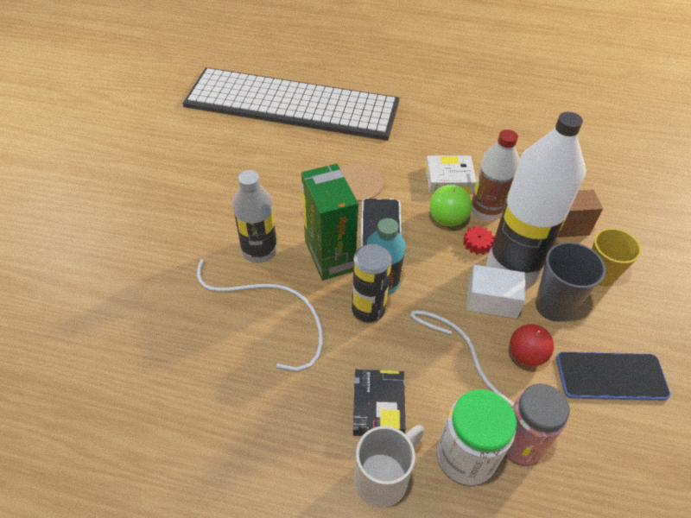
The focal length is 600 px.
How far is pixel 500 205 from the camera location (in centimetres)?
103.4

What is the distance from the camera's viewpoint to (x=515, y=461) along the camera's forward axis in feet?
2.588

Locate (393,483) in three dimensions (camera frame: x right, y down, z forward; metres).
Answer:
(0.055, 0.257, 0.686)

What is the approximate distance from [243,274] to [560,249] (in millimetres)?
499

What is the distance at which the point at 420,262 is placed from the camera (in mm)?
1003

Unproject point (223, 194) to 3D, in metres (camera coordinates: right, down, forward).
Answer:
(-0.223, -0.118, 1.093)

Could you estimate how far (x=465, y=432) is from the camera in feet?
2.265

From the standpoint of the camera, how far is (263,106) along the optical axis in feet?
4.025

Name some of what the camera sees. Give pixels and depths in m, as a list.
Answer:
- gear [478, 240]: 1.010 m
- bottle [496, 177]: 0.983 m
- cup [618, 250]: 0.975 m
- phone [612, 375]: 0.869 m

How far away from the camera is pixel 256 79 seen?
4.210 ft

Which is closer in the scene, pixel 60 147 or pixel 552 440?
pixel 552 440

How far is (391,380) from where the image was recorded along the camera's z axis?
83.6cm

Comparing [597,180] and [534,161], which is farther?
[597,180]

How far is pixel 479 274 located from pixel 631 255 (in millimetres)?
250

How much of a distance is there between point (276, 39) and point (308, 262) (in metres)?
0.674

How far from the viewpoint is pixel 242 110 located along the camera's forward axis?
122.4 centimetres

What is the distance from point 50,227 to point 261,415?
52.2 cm
